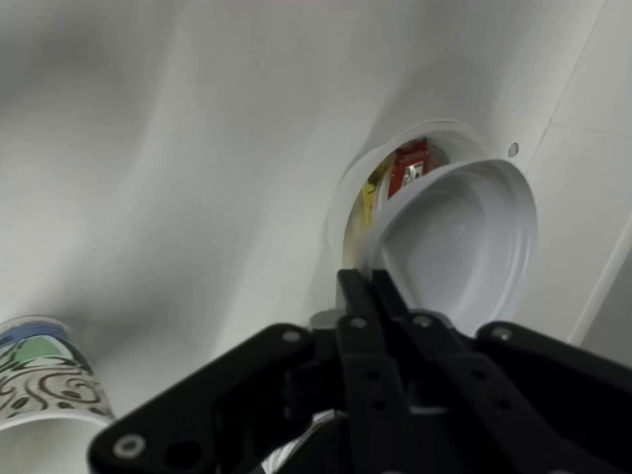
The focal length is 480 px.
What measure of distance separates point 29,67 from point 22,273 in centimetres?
11.7

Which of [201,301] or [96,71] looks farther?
[201,301]

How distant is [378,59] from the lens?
1.158ft

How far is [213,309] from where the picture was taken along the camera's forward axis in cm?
35.2

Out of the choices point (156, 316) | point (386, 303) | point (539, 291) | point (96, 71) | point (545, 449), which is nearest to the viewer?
point (545, 449)

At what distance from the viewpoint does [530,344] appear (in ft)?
0.391

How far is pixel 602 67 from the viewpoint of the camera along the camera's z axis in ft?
1.534

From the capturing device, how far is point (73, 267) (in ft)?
0.942

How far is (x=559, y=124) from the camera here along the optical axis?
485 millimetres

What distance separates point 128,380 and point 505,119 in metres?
0.384

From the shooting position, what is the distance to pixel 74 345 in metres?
0.277

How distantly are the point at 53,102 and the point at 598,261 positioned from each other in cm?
49.7

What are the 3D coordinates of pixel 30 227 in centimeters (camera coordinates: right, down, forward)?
(-16.5, -0.6, 26.7)

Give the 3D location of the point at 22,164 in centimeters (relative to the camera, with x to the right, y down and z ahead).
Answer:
(-16.1, -4.0, 25.4)

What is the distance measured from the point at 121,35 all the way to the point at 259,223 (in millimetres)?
150

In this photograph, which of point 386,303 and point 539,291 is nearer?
point 386,303

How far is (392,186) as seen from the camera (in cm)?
34.4

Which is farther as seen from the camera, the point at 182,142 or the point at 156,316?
the point at 156,316

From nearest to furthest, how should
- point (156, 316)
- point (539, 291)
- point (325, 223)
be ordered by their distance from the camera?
point (156, 316)
point (325, 223)
point (539, 291)

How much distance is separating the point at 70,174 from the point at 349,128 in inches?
7.67

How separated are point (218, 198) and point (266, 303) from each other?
3.89 inches

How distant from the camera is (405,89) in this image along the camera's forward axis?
37.5 centimetres

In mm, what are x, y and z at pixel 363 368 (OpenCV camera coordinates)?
(10, 27, 101)
